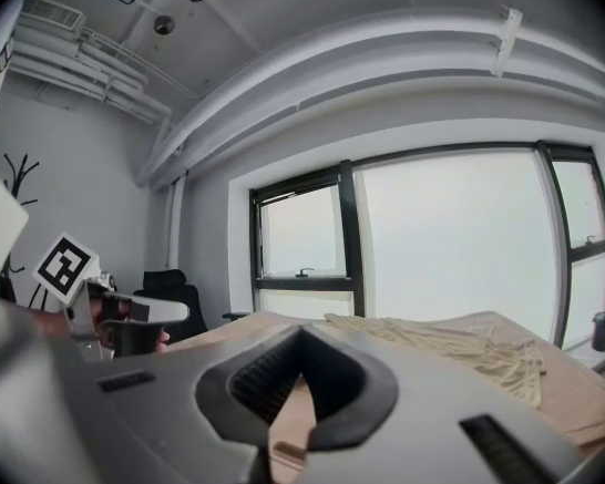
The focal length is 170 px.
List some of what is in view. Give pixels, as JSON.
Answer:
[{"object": "cloth", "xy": [461, 347]}]

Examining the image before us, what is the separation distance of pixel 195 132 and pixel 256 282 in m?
1.370

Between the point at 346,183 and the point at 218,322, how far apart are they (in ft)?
4.993

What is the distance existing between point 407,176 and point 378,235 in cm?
48.1

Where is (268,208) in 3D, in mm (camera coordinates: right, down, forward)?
(-320, -316, 1552)

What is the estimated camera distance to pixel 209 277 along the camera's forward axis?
1.342m

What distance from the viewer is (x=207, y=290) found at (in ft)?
4.419

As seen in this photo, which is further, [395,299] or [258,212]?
[258,212]

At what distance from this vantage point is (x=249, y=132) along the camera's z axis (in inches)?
43.76

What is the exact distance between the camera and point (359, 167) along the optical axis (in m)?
1.180

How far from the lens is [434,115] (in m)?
0.675

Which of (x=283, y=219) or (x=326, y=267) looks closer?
(x=326, y=267)

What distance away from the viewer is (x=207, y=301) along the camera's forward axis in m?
1.343

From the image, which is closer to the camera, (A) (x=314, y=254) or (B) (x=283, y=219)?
(A) (x=314, y=254)

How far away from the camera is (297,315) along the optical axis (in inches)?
52.57

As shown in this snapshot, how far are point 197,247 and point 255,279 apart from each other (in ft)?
2.163

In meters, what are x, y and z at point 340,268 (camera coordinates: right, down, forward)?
(0.284, 0.198, 1.221)

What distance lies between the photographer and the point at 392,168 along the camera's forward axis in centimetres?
110.1
